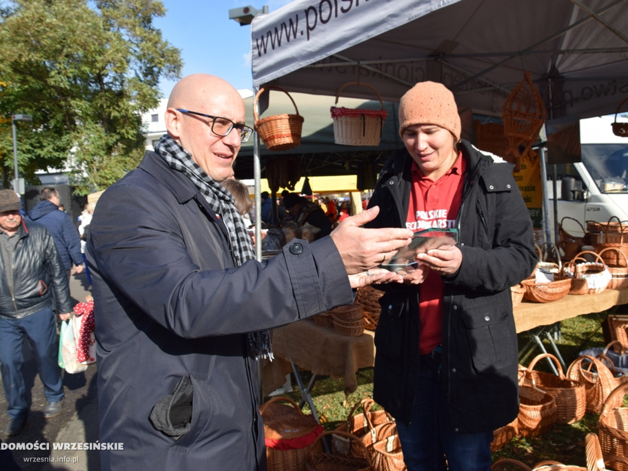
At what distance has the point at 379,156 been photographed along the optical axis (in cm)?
768

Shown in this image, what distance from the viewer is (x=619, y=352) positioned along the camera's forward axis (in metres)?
4.15

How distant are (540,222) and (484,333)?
6.14 m

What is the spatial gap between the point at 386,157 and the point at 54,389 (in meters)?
5.98

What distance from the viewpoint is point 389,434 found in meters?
2.72

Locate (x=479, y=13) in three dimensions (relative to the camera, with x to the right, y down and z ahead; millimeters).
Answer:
(1498, -2009, 3980)

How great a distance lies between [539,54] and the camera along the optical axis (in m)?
4.79

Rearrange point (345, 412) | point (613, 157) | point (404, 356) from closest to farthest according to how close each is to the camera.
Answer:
1. point (404, 356)
2. point (345, 412)
3. point (613, 157)

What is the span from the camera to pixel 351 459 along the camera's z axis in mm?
2542

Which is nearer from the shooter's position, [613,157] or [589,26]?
[589,26]

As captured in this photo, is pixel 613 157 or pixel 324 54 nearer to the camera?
pixel 324 54

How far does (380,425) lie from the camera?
2772 mm

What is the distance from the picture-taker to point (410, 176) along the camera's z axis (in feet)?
6.16

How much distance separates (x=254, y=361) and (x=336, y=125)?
2470 mm

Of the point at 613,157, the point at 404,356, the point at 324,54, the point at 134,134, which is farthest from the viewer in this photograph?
the point at 134,134

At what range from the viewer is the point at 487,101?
5.46 metres

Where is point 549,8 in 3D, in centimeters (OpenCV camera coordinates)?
(217, -209, 403)

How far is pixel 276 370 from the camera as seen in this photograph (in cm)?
351

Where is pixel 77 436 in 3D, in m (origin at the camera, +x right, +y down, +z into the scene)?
(-1.90, 1.62, 3.63)

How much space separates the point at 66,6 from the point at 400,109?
22620 millimetres

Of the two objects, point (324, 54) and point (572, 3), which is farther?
point (572, 3)

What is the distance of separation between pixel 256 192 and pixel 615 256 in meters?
3.65

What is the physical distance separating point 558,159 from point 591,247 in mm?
1685
